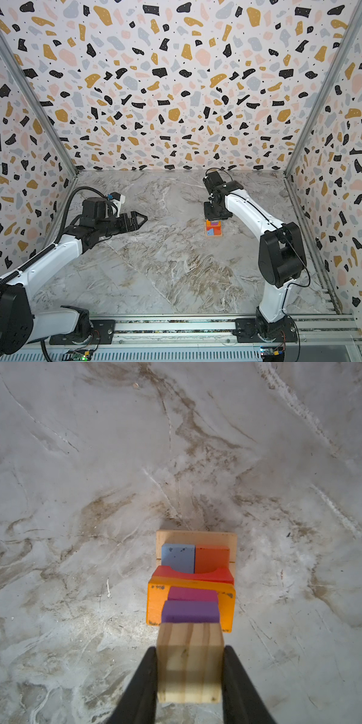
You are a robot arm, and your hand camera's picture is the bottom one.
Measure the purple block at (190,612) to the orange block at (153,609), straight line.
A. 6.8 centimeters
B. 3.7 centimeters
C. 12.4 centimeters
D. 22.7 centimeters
B. 3.7 centimeters
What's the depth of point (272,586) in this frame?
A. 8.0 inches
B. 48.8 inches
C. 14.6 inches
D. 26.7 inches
A. 8.0 inches
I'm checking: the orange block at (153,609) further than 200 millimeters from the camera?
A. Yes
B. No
B. No
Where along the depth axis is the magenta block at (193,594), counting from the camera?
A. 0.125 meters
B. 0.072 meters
A. 0.125 meters
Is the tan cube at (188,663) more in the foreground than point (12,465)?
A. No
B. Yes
B. Yes
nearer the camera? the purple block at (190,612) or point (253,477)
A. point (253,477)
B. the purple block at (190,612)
B. the purple block at (190,612)
